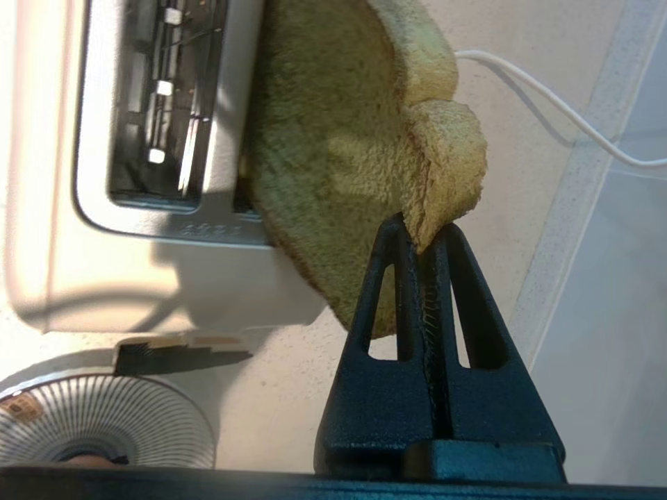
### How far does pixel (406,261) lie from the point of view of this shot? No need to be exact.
Approximately 0.10 m.

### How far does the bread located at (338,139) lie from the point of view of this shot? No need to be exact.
Approximately 0.14 m.

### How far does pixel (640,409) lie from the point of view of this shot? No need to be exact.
Approximately 0.43 m.

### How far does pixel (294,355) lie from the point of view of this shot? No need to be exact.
Approximately 0.41 m.

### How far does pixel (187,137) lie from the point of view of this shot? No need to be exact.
Approximately 0.17 m.

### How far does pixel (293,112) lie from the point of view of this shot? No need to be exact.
Approximately 0.16 m.

